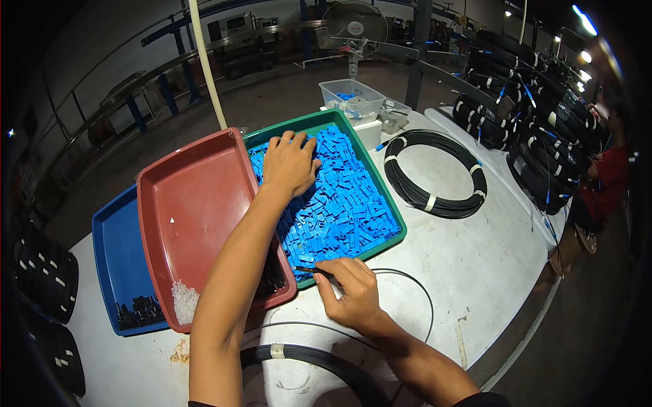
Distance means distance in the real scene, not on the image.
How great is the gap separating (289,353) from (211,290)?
0.158 metres

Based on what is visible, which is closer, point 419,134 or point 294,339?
point 294,339

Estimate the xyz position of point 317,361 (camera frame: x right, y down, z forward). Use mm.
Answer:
(-10, 233, 250)

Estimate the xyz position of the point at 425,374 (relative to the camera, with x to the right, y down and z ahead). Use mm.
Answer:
(142, 237, 195)

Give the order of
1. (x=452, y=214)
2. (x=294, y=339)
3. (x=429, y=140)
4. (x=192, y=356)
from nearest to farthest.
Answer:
1. (x=192, y=356)
2. (x=294, y=339)
3. (x=452, y=214)
4. (x=429, y=140)

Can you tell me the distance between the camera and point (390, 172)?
1.554 ft

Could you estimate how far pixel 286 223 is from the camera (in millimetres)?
374

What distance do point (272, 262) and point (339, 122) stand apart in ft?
1.078

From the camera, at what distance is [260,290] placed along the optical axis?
32.8cm

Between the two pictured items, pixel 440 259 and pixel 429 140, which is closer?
pixel 440 259

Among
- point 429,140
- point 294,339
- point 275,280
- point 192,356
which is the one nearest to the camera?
point 192,356

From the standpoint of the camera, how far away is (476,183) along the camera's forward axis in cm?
45.4

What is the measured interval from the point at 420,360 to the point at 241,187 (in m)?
0.440

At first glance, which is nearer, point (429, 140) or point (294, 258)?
point (294, 258)

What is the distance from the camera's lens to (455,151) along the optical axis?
521 millimetres

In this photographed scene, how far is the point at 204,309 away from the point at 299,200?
0.262 m

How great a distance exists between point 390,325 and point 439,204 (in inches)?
10.98

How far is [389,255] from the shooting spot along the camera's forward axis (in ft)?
1.249

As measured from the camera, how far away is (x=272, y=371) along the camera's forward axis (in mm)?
257

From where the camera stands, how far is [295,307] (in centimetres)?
33.1

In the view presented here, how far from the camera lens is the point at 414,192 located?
0.430 m

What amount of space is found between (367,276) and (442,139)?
1.632 ft

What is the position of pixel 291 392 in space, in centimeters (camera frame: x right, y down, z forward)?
(-5.4, 30.5, 23.3)
